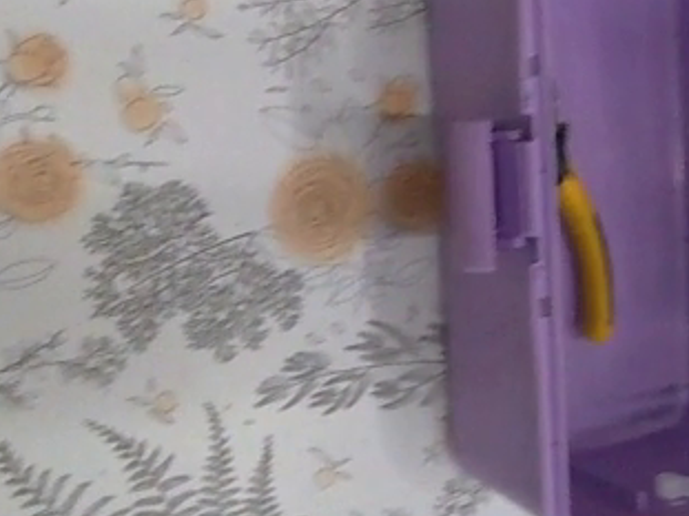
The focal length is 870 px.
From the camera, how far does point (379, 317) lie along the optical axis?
1.142 ft

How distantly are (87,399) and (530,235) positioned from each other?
16.0 cm

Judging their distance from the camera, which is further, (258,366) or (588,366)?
(588,366)

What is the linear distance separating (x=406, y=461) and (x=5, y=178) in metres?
0.193

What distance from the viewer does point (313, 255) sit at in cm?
33.2

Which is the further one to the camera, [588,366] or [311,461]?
[588,366]

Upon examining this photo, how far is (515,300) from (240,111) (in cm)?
11.9

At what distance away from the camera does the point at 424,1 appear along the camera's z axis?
34.4 cm

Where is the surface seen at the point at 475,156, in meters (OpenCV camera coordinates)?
(0.041, -0.033, 0.274)

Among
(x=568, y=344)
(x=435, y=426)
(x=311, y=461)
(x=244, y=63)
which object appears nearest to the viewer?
(x=244, y=63)

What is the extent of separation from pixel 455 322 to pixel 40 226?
0.164 meters

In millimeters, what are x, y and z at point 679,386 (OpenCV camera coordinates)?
(160, 61, 428)

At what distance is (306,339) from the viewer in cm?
33.4

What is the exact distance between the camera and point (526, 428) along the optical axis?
1.034 ft

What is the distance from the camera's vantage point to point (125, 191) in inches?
11.61

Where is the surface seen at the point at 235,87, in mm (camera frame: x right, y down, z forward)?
(-40, -62, 310)

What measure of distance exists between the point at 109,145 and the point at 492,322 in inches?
5.98

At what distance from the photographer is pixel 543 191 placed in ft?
0.946

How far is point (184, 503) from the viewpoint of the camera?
31.7cm

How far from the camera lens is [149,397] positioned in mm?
306

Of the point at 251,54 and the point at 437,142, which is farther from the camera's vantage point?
the point at 437,142

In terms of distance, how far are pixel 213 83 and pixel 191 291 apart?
2.97 inches

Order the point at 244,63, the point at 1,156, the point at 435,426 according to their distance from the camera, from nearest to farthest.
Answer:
the point at 1,156 < the point at 244,63 < the point at 435,426
